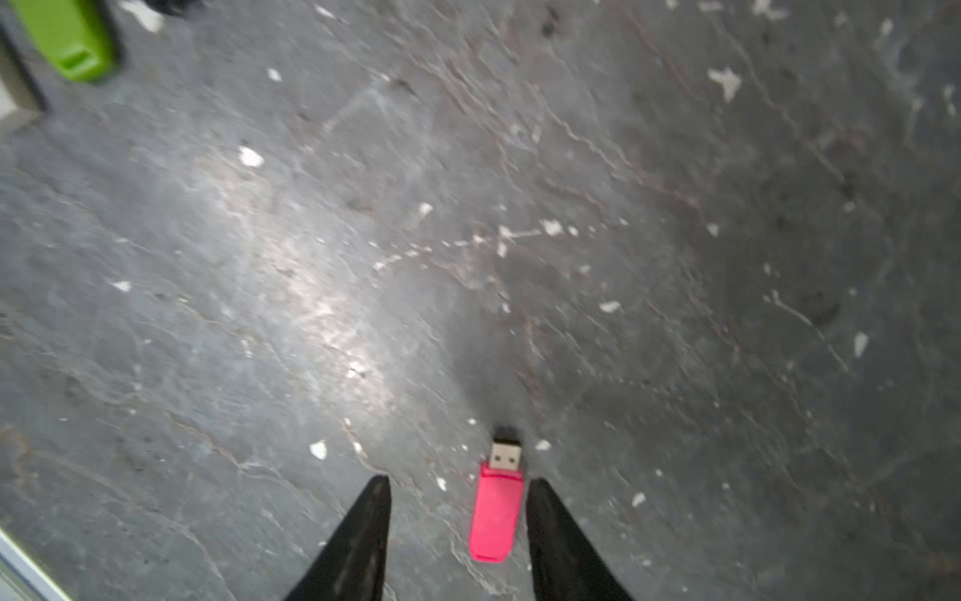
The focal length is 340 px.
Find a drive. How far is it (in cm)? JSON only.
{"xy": [496, 513], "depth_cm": 14.7}
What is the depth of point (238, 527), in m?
0.158
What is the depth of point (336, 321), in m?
0.137
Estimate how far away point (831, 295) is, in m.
0.135
